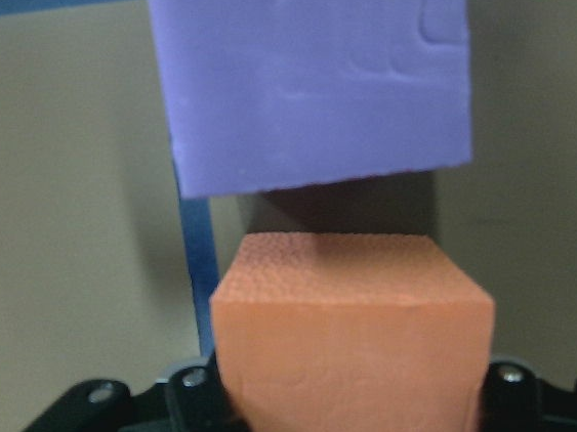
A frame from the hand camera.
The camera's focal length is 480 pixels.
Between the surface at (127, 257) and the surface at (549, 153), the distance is 0.143 meters.
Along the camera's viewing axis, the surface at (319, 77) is 0.092 meters out.
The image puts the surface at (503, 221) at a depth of 0.155 meters.
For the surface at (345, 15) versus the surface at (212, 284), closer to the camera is the surface at (345, 15).
